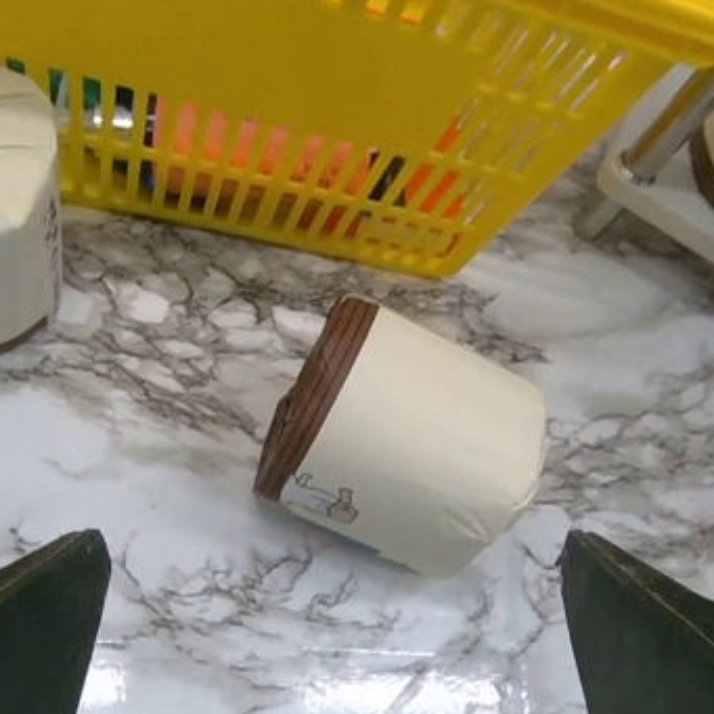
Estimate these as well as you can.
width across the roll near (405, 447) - 0.11 m.
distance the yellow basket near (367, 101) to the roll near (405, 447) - 0.16 m.
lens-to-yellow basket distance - 0.38 m.
